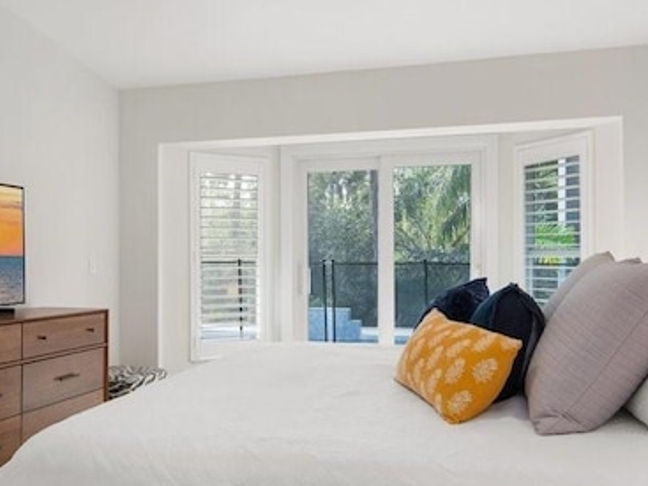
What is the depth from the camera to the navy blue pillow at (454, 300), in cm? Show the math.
Opposite edges: (418, 320), (490, 292)
Real size across the view ≈ 29.6 cm
Apparent size = sqrt((490 - 418)^2 + (320 - 292)^2) = 77 px
Focal length ≈ 610 px
Distance from the camera = focal length * real size / apparent size = 610 * 29.6 / 77 = 234.5 cm
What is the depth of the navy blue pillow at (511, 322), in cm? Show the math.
Opposite edges: (491, 293), (523, 392)
Real size across the view ≈ 30.5 cm
Apparent size = sqrt((523 - 491)^2 + (392 - 293)^2) = 104 px
Distance from the camera = focal length * real size / apparent size = 610 * 30.5 / 104 = 178.9 cm
